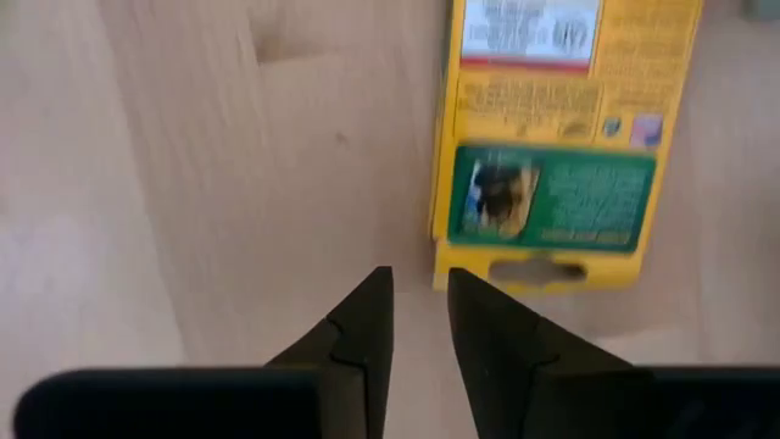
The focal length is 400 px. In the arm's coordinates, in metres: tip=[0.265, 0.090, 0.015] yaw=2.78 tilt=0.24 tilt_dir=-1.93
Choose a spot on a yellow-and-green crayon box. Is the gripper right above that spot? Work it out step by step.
Yellow-and-green crayon box: at (567, 67)
Where the gripper would land: (418, 261)
Offset right in the picture ≈ 0.040 m
Offset up in the picture ≈ 0.061 m
Picture right, in the arm's axes = (cos(yaw), sin(yaw)) = (cos(2.78), sin(2.78)) = (-0.935, 0.354)
Picture up, in the arm's axes = (-sin(yaw), cos(yaw)) = (-0.354, -0.935)
Move = offset right × picture right + offset up × picture up = 0.040 × (-0.935, 0.354) + 0.061 × (-0.354, -0.935) = (-0.059, -0.043) m
Goal = tip + move = (0.265, 0.090) + (-0.059, -0.043) = (0.206, 0.047) m
Length of the move = √((-0.059)² + (-0.043)²) = 0.073 m
Lined up (within 0.02 m)? 0.073 ≥ 0.02, so no
